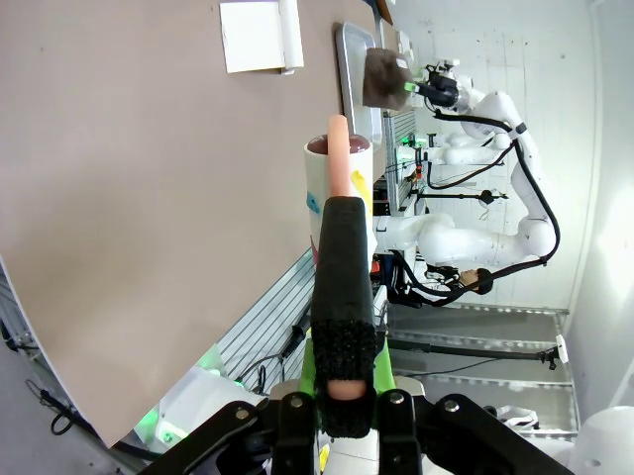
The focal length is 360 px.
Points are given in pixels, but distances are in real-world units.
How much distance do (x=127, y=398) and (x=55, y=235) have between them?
18.6cm

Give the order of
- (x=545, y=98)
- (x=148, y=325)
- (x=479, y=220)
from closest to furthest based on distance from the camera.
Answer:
1. (x=148, y=325)
2. (x=545, y=98)
3. (x=479, y=220)

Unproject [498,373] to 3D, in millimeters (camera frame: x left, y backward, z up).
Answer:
(-1836, -3171, -1330)

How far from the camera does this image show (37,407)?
808 millimetres

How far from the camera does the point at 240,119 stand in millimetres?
473

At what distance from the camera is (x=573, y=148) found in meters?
3.035

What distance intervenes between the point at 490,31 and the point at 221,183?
3759 mm

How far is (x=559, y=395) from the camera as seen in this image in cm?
280.2

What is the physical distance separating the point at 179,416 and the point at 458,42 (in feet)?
12.795

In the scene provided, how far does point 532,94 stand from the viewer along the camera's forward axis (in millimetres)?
3028

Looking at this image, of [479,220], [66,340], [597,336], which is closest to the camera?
[66,340]

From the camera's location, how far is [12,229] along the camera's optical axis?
0.678ft

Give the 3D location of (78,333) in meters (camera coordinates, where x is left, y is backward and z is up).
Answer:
(0.216, -0.268, -0.083)

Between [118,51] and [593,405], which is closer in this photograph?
[118,51]

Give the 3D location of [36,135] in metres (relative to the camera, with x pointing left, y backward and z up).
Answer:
(0.227, -0.216, 0.087)

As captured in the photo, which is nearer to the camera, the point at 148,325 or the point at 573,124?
the point at 148,325

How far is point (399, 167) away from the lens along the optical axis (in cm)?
216.4

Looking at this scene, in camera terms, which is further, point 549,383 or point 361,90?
point 549,383

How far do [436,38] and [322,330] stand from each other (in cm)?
398.5

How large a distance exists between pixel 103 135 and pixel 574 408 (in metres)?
4.025

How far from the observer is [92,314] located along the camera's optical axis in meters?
0.284

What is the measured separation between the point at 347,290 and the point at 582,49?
13.668 feet

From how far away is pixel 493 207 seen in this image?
3670mm
